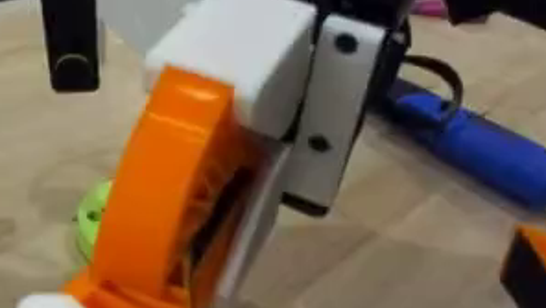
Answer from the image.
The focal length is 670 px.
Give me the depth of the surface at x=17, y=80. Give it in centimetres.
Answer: Roughly 55.3 centimeters
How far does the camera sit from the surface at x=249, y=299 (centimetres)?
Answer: Roughly 39.6 centimeters
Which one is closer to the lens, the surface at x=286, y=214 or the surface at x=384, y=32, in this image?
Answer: The surface at x=384, y=32
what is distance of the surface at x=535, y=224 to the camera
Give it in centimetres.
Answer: Roughly 54.1 centimeters
